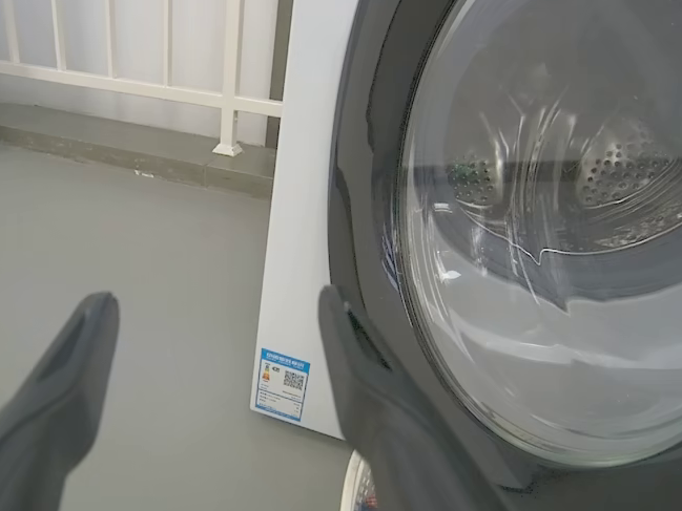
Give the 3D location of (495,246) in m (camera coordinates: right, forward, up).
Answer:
(0.144, 0.546, 0.010)

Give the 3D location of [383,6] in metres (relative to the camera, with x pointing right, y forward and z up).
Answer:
(0.033, 0.415, 0.197)

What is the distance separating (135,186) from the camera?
124.0 cm

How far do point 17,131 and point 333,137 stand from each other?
3.950 ft

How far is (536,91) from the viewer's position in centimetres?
48.4

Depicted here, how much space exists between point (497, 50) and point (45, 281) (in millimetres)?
804

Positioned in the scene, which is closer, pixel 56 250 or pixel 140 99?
pixel 56 250

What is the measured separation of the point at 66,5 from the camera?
3.864 ft

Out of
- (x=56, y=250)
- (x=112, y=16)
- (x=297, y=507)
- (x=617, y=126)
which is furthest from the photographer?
(x=112, y=16)

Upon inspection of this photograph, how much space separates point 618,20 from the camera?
1.455 feet

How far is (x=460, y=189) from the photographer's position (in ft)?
1.710

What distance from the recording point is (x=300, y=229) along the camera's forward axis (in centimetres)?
55.4

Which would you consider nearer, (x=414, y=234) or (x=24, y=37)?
(x=414, y=234)

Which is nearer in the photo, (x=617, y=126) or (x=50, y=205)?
(x=617, y=126)

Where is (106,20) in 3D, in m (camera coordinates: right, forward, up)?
(-0.565, 1.164, 0.577)

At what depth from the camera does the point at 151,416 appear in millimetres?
673

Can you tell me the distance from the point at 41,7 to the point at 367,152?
118.7 cm

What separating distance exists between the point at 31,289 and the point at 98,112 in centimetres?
72.2

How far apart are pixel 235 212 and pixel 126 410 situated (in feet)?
2.006

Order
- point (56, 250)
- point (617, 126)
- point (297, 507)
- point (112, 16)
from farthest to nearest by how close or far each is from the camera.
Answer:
point (112, 16) → point (56, 250) → point (297, 507) → point (617, 126)

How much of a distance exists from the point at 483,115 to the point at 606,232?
0.156 meters

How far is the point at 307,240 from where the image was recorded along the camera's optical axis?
1.832ft

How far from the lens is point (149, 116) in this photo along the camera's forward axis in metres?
1.353
